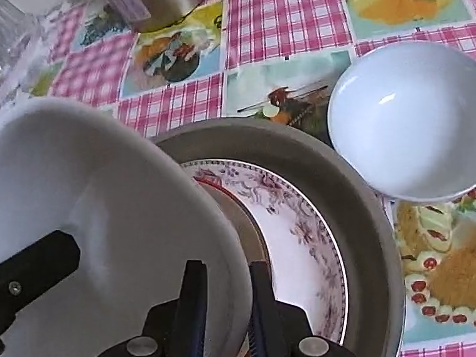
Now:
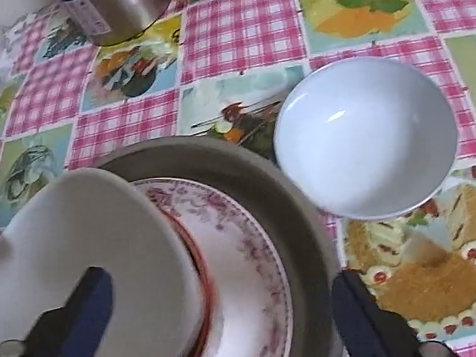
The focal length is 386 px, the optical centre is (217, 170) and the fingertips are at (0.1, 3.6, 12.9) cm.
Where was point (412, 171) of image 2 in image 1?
[464, 154]
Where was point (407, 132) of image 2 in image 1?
[456, 116]
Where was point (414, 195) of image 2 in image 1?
[465, 178]
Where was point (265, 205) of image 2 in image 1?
[319, 188]
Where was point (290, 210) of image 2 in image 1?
[346, 192]
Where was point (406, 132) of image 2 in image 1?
[455, 116]
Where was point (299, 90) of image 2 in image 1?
[349, 73]
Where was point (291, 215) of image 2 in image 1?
[347, 198]
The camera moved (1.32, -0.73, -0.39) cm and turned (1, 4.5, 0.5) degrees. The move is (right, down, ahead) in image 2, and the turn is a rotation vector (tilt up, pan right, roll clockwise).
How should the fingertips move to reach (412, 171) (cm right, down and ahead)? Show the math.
Same point in image 1: (464, 154)
Lens distortion: too large to triangulate
Depth by eye ≈ 22.8 cm
Right of the camera ≈ 12.6 cm
Down from the camera ≈ 0.1 cm
From the fingertips = (right, down, depth) − fingertips = (12.6, 0.1, 22.8) − (0.1, 3.6, 12.9) = (12.5, -3.5, 9.9) cm
Between the fingers? no
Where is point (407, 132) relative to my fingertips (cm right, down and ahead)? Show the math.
Same point in image 1: (456, 116)
Lens distortion: too large to triangulate
Depth by eye ≈ 24.0 cm
Right of the camera ≈ 12.9 cm
Down from the camera ≈ -2.6 cm
From the fingertips = (right, down, depth) − fingertips = (12.9, -2.6, 24.0) − (0.1, 3.6, 12.9) = (12.8, -6.2, 11.1) cm
Between the fingers? no
